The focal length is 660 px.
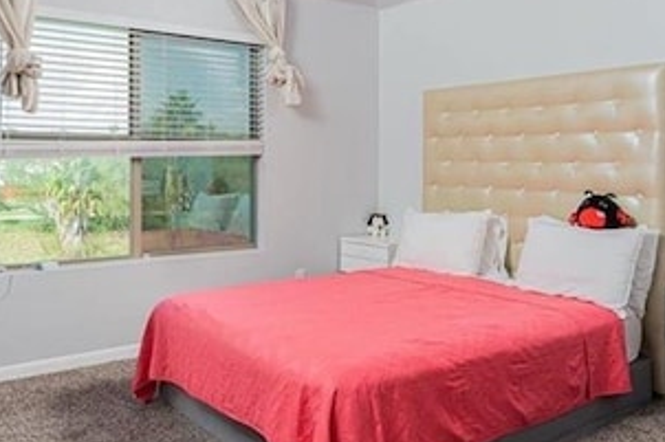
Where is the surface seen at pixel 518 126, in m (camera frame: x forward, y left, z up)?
(4.05, -1.12, 0.59)

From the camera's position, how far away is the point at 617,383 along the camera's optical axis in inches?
123

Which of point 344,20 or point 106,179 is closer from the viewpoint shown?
point 106,179

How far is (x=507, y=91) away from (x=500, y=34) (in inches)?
17.0

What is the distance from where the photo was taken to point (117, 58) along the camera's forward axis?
390 cm

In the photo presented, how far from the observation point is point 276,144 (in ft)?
15.0

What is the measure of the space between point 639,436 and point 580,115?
1.67 meters

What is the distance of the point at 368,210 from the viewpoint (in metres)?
5.22

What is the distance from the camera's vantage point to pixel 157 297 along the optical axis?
416 cm

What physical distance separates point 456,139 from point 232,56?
64.0 inches

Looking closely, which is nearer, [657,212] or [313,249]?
[657,212]

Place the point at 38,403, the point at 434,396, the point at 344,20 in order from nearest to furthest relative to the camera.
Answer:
1. the point at 434,396
2. the point at 38,403
3. the point at 344,20

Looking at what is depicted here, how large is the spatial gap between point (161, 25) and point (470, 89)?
203cm

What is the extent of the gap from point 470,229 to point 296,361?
1898 millimetres

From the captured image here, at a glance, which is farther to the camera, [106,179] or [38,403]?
[106,179]

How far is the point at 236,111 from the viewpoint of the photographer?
4479mm

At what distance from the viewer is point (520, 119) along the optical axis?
403 centimetres

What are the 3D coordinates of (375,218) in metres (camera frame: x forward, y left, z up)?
(5.06, -0.32, 0.03)

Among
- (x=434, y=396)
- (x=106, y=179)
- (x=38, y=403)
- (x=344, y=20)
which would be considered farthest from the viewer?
(x=344, y=20)

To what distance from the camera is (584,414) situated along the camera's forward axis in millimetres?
3070

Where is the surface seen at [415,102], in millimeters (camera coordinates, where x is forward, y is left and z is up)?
(4868, -604, 896)

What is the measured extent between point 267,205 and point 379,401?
252cm

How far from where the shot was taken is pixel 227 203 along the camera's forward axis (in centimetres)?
453
